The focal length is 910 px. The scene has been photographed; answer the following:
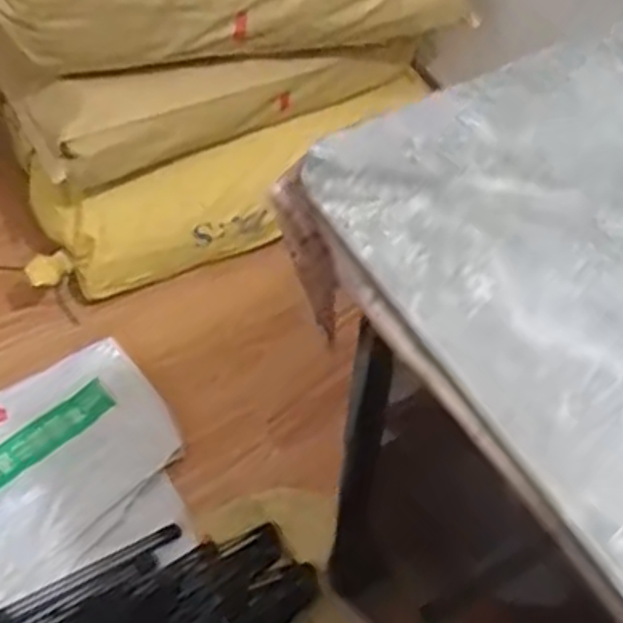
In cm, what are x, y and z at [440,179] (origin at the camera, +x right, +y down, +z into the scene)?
(6.9, -7.0, 48.3)

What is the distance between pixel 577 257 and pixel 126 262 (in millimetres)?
944

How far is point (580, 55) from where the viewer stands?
0.551m

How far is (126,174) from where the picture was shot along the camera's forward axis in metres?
1.237

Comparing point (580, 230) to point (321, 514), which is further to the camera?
point (321, 514)

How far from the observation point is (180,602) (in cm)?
107.6

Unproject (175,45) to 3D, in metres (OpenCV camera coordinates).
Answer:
(-0.170, -0.333, 1.160)

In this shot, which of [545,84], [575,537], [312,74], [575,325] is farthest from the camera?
[312,74]

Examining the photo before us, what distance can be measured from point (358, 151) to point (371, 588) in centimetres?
75.1

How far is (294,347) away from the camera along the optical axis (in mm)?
1361

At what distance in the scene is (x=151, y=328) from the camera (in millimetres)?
1375

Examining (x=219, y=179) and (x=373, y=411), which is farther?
(x=219, y=179)

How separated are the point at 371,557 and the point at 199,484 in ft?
0.846

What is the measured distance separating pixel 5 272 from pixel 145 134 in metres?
0.382

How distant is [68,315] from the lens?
1.389 metres

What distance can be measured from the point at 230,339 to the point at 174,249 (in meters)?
0.157

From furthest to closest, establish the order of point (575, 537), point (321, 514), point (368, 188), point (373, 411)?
point (321, 514), point (373, 411), point (368, 188), point (575, 537)

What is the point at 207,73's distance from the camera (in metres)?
1.199

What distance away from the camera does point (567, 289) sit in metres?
0.444

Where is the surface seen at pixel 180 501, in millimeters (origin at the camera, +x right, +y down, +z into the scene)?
(-170, 247, 1187)

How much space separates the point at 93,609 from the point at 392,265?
80.6cm

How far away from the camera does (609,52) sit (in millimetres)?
554

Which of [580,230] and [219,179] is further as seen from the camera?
[219,179]
